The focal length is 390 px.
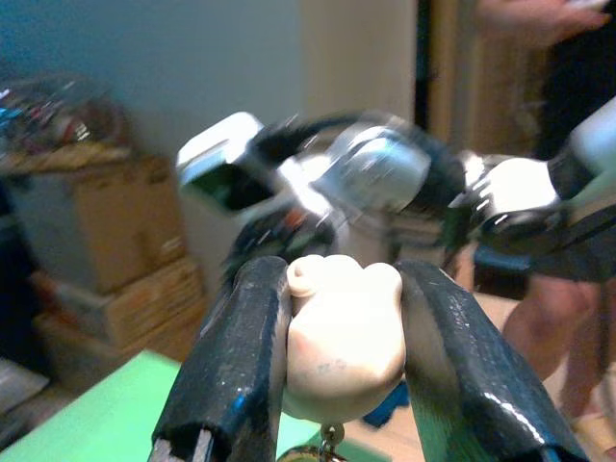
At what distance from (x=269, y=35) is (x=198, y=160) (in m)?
0.782

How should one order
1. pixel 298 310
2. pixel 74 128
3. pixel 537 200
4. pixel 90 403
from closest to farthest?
pixel 298 310, pixel 537 200, pixel 90 403, pixel 74 128

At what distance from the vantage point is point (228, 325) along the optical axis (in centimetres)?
6.6

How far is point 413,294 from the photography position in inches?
3.24

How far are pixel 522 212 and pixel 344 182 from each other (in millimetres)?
157

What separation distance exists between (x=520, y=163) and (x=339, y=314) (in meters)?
0.312

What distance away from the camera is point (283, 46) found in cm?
87.1

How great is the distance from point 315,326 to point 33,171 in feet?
3.788

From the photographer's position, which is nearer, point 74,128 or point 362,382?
point 362,382

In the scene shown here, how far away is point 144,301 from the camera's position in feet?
3.400

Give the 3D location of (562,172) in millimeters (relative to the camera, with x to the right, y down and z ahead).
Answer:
(198, -47, 310)

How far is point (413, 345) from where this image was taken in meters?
0.081

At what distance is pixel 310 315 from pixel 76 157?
1111 millimetres

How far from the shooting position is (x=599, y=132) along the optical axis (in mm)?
287

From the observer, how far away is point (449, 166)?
30.1 cm

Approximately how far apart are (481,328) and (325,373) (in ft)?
0.100

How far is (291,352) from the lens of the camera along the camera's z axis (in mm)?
79

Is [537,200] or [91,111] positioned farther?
[91,111]

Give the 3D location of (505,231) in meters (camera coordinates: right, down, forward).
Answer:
(0.159, 0.000, 0.321)

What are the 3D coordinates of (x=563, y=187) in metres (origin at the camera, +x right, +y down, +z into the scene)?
(0.199, -0.036, 0.310)

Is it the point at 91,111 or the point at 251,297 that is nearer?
the point at 251,297

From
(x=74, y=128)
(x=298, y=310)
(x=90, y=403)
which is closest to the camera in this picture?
(x=298, y=310)

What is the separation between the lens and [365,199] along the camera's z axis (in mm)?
283
